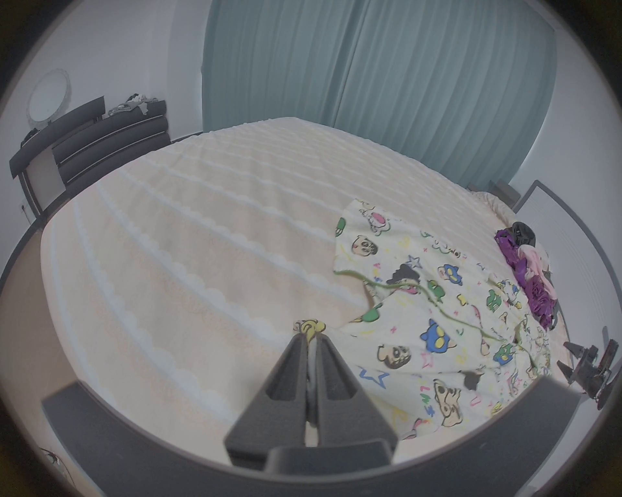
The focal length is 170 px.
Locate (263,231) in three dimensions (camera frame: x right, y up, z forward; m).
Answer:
(-0.062, 0.022, 0.222)

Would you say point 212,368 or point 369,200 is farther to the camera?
point 369,200

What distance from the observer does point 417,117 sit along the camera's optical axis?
0.95 meters

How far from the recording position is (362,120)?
1127 millimetres

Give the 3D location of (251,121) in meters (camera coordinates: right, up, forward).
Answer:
(-0.589, 1.274, 1.384)

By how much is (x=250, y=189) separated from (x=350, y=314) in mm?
259

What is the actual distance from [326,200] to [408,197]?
0.899ft

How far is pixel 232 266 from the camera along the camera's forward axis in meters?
0.18

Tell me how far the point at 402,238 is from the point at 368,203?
0.12 m

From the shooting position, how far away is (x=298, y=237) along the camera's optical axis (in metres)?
0.23

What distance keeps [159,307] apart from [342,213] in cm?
28.8

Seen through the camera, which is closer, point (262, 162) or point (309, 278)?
point (309, 278)

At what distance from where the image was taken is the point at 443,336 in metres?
0.15

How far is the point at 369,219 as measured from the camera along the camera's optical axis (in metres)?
0.26

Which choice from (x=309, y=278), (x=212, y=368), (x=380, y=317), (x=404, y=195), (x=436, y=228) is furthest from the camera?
(x=404, y=195)

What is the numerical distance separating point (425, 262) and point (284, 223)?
0.23 metres

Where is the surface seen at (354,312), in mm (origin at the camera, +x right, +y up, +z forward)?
(48, -69, 171)

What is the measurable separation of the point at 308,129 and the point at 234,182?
0.71 metres

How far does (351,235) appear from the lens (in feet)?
0.83

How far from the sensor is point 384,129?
3.660ft

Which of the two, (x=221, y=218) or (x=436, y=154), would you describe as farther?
(x=436, y=154)

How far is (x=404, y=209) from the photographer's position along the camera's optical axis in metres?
0.36

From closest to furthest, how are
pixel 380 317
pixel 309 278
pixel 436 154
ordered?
pixel 380 317 < pixel 309 278 < pixel 436 154
